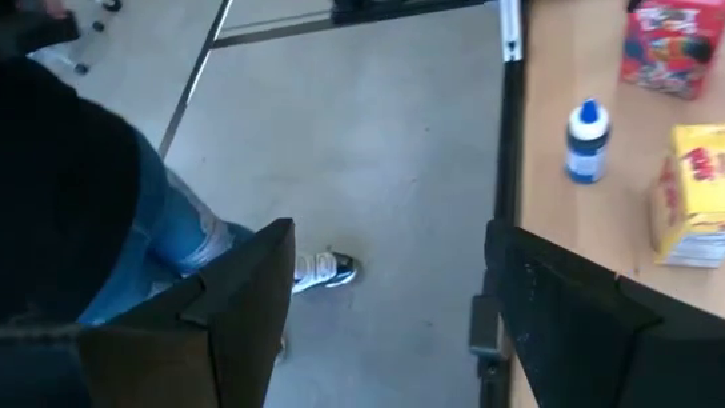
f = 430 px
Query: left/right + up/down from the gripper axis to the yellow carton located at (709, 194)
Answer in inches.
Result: 8.4 inches to the right / 2.2 inches down.
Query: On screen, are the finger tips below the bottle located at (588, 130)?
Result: Yes.
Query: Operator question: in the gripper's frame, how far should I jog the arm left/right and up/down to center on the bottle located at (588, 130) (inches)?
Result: 7.1 inches to the right / 1.6 inches down.
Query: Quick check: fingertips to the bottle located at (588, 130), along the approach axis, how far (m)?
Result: 0.246 metres.
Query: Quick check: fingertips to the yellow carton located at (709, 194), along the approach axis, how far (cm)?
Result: 15.1 centimetres.
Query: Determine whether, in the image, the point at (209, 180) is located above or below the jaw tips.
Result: Above.
